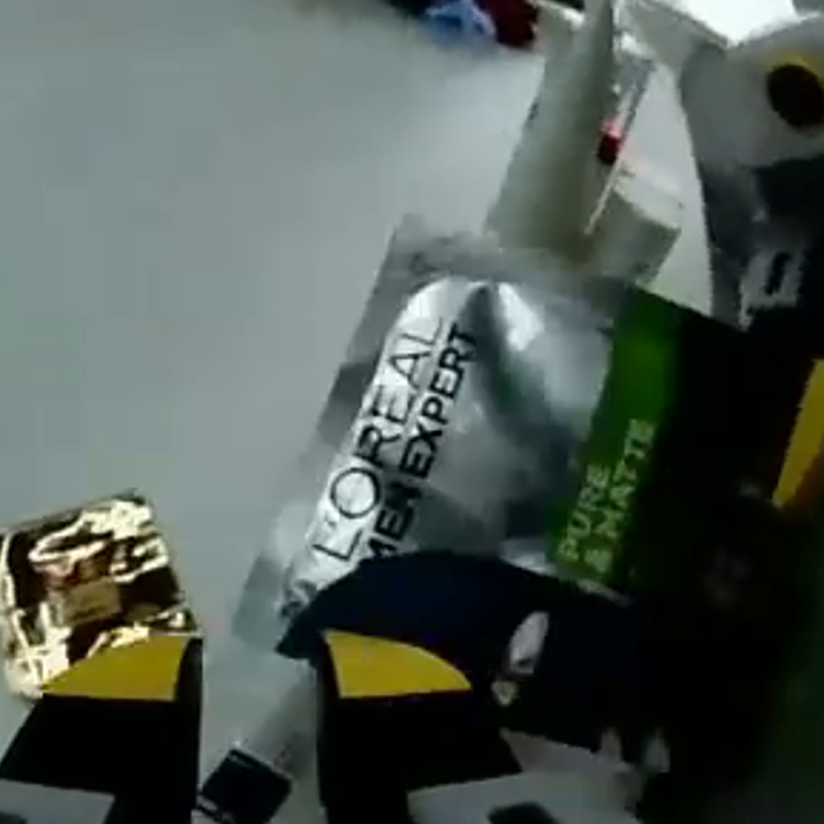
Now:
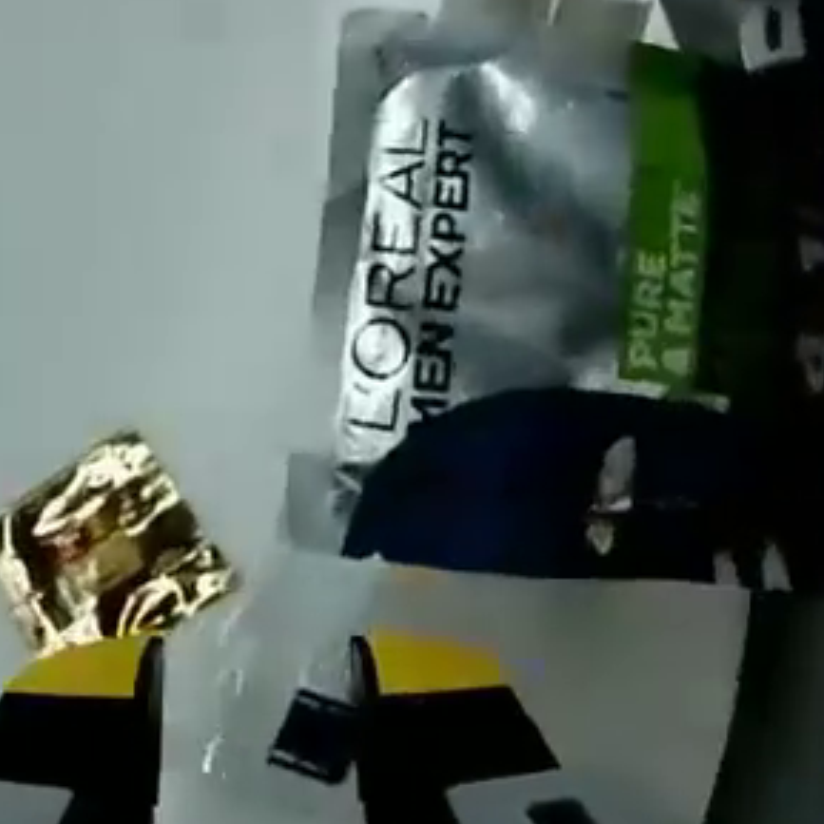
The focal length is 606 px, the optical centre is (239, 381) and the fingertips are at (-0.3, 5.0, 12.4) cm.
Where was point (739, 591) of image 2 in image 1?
[622, 764]
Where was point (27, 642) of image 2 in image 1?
[1, 651]
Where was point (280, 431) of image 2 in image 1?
[256, 534]
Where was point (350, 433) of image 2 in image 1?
[311, 555]
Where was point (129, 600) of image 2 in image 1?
[101, 637]
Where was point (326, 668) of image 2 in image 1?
[257, 740]
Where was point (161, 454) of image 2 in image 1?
[157, 522]
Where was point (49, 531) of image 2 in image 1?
[44, 560]
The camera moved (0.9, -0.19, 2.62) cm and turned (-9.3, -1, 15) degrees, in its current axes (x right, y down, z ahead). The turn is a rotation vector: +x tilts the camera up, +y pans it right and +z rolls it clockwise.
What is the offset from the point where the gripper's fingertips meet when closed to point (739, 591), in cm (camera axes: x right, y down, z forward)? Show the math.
Match in image 1: (622, 764)
Lens distortion: too large to triangulate
Depth by eye ≈ 13.9 cm
Right of the camera ≈ 16.4 cm
Down from the camera ≈ 6.9 cm
Offset = (right, down, depth) - fingertips = (16.4, 6.9, 13.9) - (-0.3, 5.0, 12.4) = (16.7, 1.9, 1.5) cm
Between the fingers? no
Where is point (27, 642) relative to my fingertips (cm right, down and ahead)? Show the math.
Match in image 1: (1, 651)
Lens distortion: large, but it has little effect on this depth
With the camera's turn undone = (1, 651) rotated by (9.3, 1, -15) degrees = (88, 586)
Disparity in x = 88 - 27 = 61 px
Pixels from centre = 88 - 239 = -151 px
Depth = (focal length * move right - pixels from centre * move ahead) / disparity = (606 * 0.9 - (-151) * 2.62) / 61 = (545.4 - (-395.62)) / 61 = 941.02 / 61 = 15.4 cm
Right of the camera ≈ -6.1 cm
Down from the camera ≈ 7.5 cm
Offset = (right, down, depth) - fingertips = (-6.1, 7.5, 15.4) - (-0.3, 5.0, 12.4) = (-5.8, 2.5, 3.0) cm
Between the fingers? no
